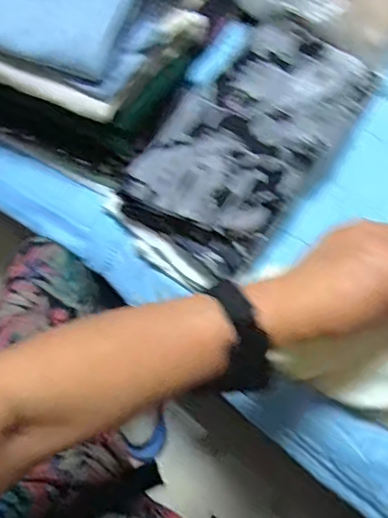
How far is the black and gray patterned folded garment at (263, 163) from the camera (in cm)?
60.2
